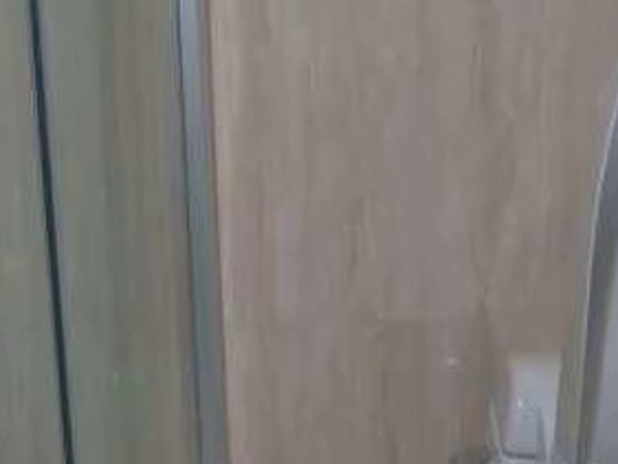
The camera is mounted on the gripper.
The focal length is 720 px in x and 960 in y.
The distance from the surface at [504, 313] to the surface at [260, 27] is 44.0 centimeters.
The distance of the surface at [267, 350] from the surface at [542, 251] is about 39.2 centimeters.
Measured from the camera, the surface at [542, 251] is 94.3 centimeters away.
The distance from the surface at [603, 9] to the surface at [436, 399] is 44.5 centimeters.
